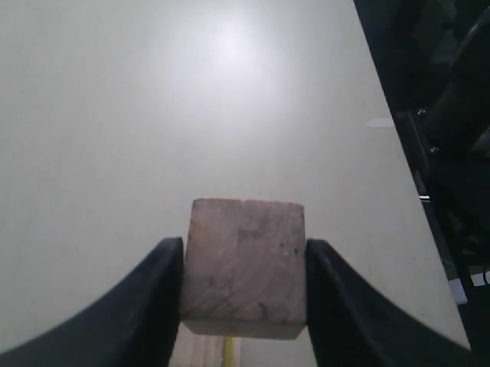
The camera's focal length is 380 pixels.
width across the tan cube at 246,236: 3 centimetres
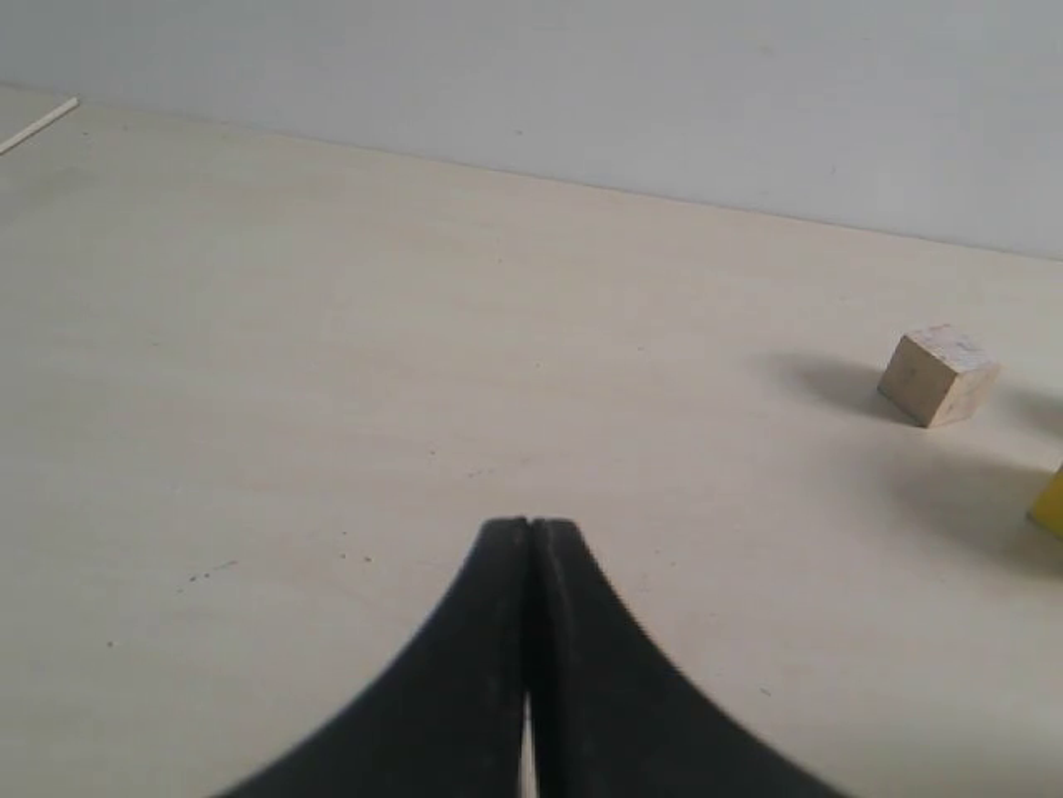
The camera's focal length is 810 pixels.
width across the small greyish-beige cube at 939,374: 6 centimetres
